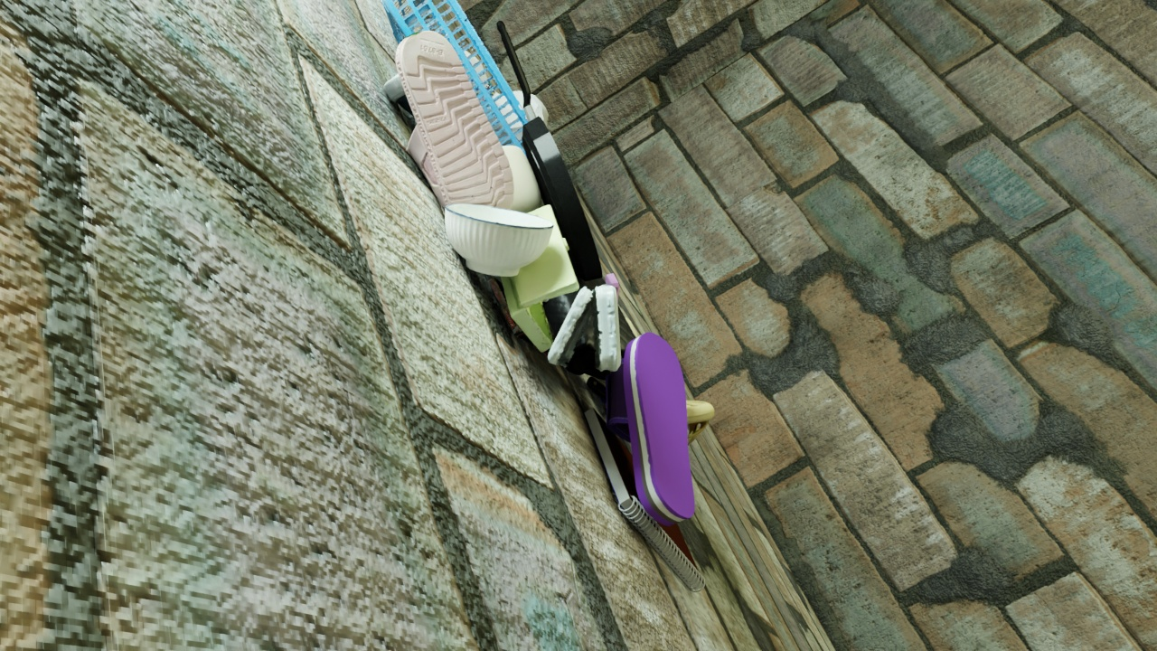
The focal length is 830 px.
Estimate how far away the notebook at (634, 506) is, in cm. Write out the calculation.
Edge pixels: (583, 412), (700, 590)
Actual size across the view ≈ 26.7 cm
Apparent size = √((700 - 583)² + (590 - 412)²) = 213 px
Distance from the camera = focal length × actual size / apparent size = 830 × 26.7 / 213 = 104.0 cm
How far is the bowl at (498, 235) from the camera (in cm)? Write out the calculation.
Edge pixels: (444, 223), (549, 240)
Actual size across the view ≈ 11.6 cm
Apparent size = √((549 - 444)² + (240 - 223)²) = 106 px
Distance from the camera = focal length × actual size / apparent size = 830 × 11.6 / 106 = 90.8 cm
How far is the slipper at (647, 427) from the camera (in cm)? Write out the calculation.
Edge pixels: (644, 332), (660, 523)
Actual size across the view ≈ 23.7 cm
Apparent size = √((660 - 644)² + (523 - 332)²) = 192 px
Distance from the camera = focal length × actual size / apparent size = 830 × 23.7 / 192 = 102.5 cm
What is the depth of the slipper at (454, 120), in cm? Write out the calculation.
Edge pixels: (410, 34), (491, 206)
Actual size across the view ≈ 22.0 cm
Apparent size = √((491 - 410)² + (206 - 34)²) = 190 px
Distance from the camera = focal length × actual size / apparent size = 830 × 22.0 / 190 = 96.1 cm
